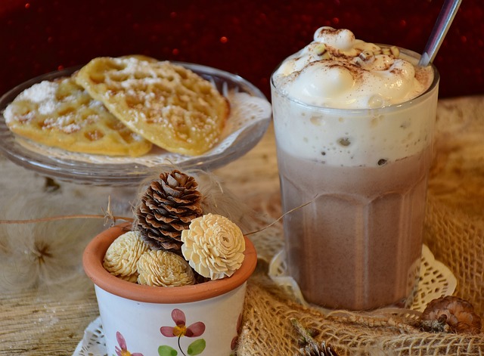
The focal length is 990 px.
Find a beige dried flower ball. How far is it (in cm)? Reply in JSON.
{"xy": [213, 246], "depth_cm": 51.1}
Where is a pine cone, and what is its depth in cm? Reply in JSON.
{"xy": [168, 210], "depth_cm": 52.6}
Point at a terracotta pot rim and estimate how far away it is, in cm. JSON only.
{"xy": [158, 292], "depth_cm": 50.3}
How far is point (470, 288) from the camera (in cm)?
60.7
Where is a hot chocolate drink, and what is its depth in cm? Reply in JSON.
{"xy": [353, 168], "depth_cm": 54.1}
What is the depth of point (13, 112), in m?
0.65
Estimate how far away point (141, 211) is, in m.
0.53
